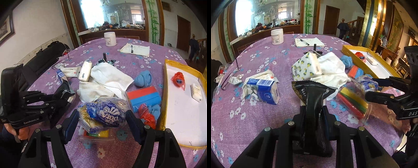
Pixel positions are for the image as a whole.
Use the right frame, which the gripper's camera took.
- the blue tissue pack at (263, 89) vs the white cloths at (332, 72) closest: The blue tissue pack.
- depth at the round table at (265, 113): 14.4 centimetres.
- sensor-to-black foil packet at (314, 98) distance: 11.0 centimetres.
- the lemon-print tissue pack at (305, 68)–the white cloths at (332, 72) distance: 6.8 centimetres.
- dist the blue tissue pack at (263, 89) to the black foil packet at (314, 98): 10.2 centimetres.
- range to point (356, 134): 6.1 centimetres.
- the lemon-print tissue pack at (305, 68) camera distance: 16.4 centimetres.
